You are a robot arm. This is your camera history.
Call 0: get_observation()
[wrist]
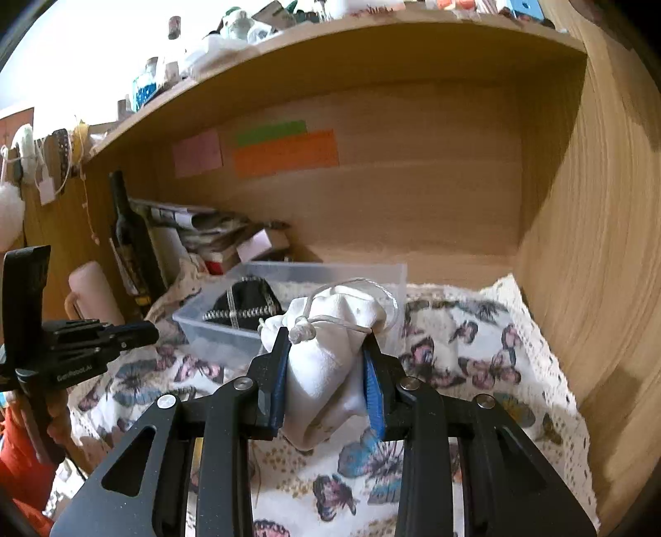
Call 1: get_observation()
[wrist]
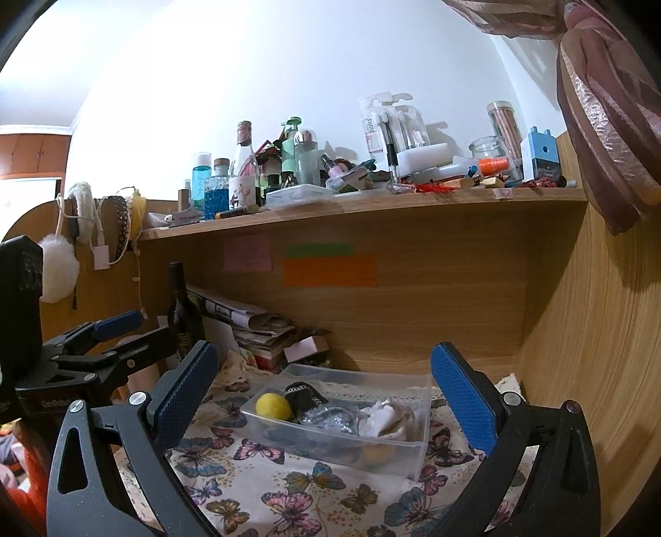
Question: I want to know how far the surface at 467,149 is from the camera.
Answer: The depth is 44.3 centimeters.

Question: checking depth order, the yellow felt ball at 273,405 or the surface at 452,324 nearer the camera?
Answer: The yellow felt ball at 273,405 is closer.

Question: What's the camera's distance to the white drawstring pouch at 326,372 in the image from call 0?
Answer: Close to 8.8 centimeters.

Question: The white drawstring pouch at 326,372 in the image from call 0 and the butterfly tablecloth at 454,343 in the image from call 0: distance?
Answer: Approximately 22.4 centimeters.

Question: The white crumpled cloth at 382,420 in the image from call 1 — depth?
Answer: Roughly 23.8 centimeters from the viewpoint.

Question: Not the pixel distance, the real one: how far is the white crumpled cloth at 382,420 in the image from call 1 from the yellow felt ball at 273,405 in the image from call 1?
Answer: Roughly 14.4 centimeters in a straight line.

